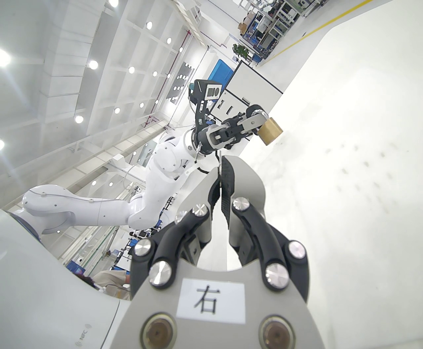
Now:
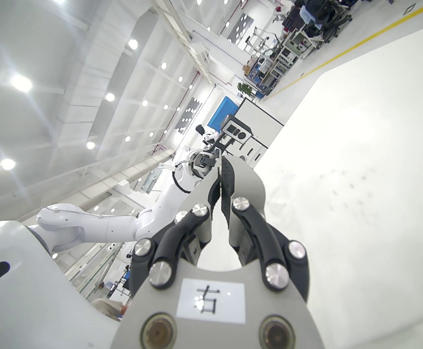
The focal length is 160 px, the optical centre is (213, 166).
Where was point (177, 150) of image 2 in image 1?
[170, 121]
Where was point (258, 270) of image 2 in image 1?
on the gripper
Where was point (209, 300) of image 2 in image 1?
on the gripper
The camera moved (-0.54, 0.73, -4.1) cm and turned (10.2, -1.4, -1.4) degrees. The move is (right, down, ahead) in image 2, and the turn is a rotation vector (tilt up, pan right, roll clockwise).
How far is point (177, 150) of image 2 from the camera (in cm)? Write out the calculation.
In image 1: (170, 121)
Lens distortion: small
Without the rotation = (170, 121) rotated by (-10.2, 1.4, 1.4) degrees = (176, 150)
Parallax in x = 176 - 177 = -1 px, too small to triangulate
Depth ~ 752.2 cm
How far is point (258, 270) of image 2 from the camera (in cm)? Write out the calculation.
In image 1: it moves with the camera, so can't triangulate
Depth ~ 6.5 cm
